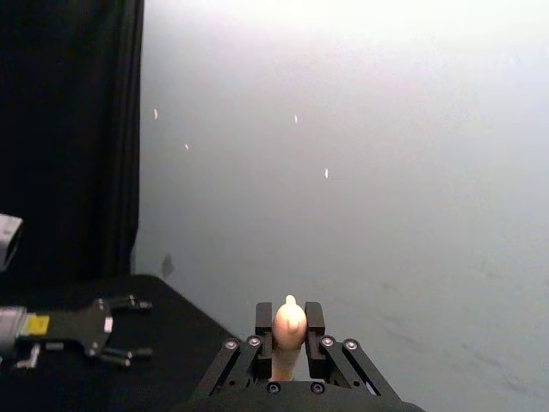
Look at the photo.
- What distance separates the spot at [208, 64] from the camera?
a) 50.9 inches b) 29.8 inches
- b)
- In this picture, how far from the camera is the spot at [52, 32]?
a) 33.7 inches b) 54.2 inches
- a)
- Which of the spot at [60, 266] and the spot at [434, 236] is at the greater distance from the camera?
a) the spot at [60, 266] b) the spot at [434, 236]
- a)
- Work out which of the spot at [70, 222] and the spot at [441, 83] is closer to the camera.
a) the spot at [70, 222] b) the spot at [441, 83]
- b)
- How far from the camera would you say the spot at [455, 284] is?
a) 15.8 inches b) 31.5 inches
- a)
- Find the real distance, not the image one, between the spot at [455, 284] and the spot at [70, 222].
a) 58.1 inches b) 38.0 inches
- b)
